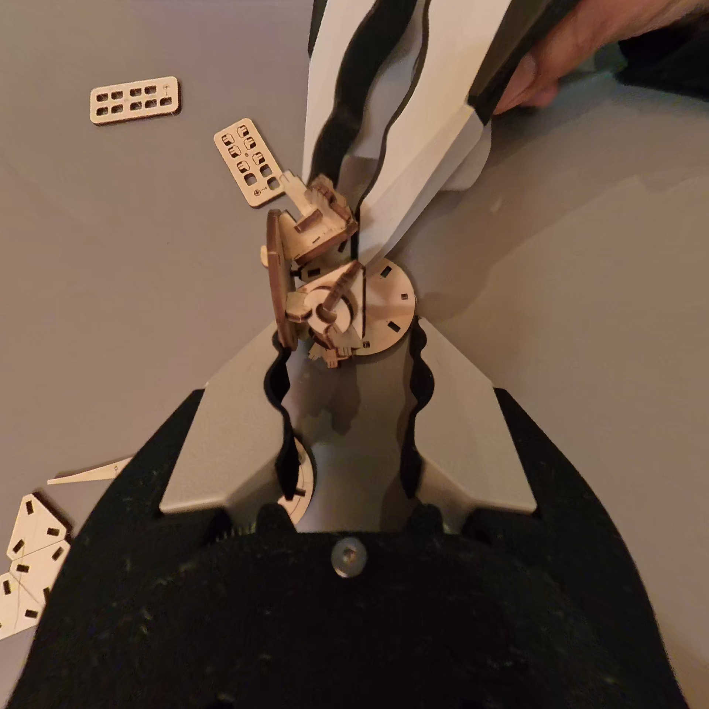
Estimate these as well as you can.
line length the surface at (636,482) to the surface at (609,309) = 82 millimeters
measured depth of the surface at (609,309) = 148 millimeters
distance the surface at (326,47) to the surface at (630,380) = 193 millimeters
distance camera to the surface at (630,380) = 142 millimeters
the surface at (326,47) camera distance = 109 millimeters
